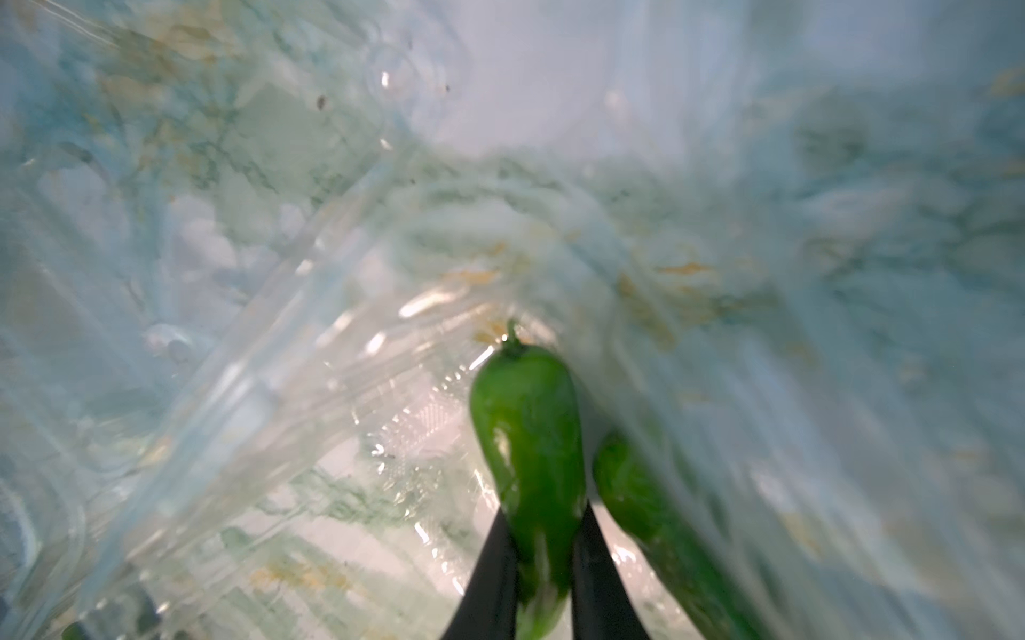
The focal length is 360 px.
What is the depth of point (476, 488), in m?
0.11
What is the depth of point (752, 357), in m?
0.08
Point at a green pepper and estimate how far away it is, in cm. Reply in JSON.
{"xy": [535, 508], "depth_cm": 7.2}
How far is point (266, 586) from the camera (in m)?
0.17
